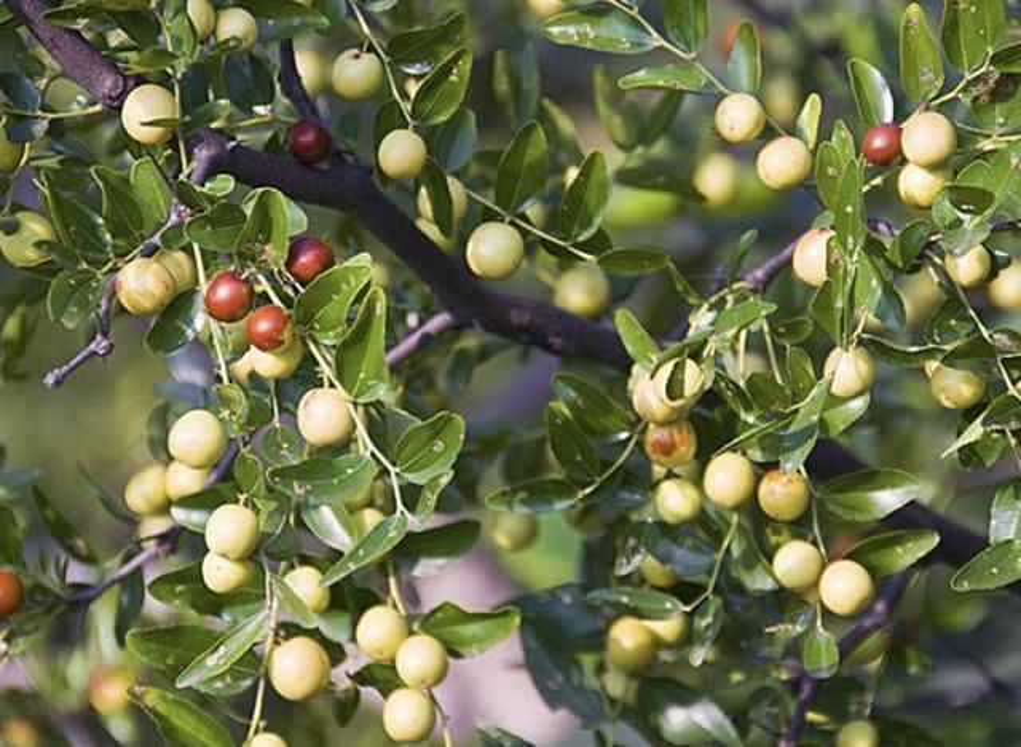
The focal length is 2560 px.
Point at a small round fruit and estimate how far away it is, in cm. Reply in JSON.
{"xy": [299, 669], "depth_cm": 73.9}
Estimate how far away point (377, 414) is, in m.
0.73
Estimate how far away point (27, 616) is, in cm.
81.5
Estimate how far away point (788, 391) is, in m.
0.71
